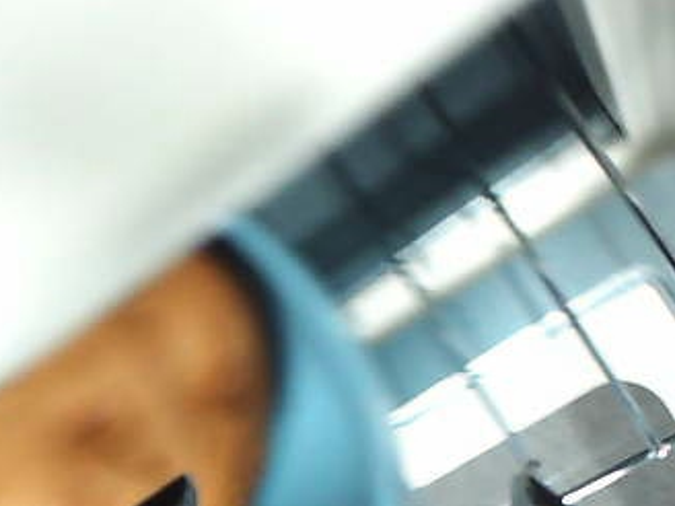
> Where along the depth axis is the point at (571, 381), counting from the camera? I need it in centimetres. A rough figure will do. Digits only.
25
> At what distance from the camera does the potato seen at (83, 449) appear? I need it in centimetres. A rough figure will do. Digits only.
18
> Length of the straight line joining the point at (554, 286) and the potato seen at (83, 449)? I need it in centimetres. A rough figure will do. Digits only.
13
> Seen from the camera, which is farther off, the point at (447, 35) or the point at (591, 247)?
point at (591, 247)
